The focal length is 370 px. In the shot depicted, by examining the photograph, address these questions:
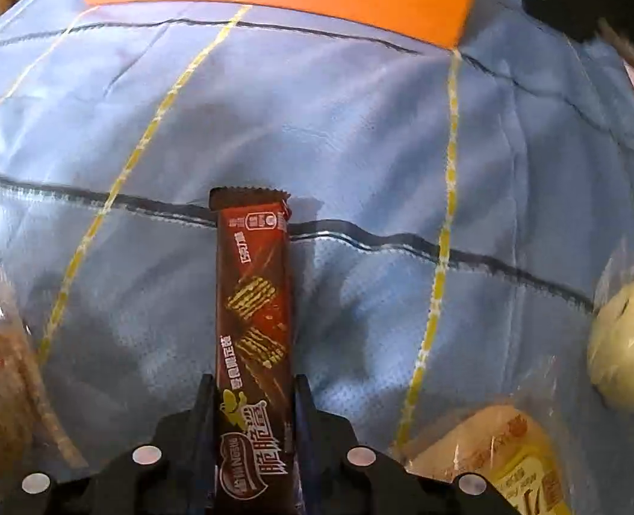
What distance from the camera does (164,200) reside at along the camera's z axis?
143 mm

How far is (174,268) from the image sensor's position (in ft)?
0.42

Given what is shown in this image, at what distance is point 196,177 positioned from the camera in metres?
0.15

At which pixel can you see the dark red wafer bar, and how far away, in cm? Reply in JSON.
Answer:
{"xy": [253, 315], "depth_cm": 11.6}

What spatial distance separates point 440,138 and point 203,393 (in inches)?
6.04

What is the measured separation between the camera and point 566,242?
0.15 meters

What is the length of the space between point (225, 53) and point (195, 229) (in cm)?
12.4

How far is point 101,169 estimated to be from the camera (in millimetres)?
148

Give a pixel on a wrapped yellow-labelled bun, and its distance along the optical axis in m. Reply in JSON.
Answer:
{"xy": [500, 460], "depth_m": 0.099}

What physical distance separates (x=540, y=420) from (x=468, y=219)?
8.6 centimetres

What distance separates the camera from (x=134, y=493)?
0.06m

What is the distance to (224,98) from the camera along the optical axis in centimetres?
17.2

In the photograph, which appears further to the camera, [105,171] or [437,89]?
[437,89]

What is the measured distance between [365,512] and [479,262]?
107 millimetres

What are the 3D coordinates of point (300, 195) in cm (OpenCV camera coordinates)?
(-0.6, -2.5, 14.6)

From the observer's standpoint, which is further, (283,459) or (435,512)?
(283,459)

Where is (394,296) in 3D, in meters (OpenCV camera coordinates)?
(0.027, 0.013, 0.129)

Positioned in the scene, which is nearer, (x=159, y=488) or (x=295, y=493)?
(x=159, y=488)

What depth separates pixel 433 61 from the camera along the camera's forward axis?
0.668ft
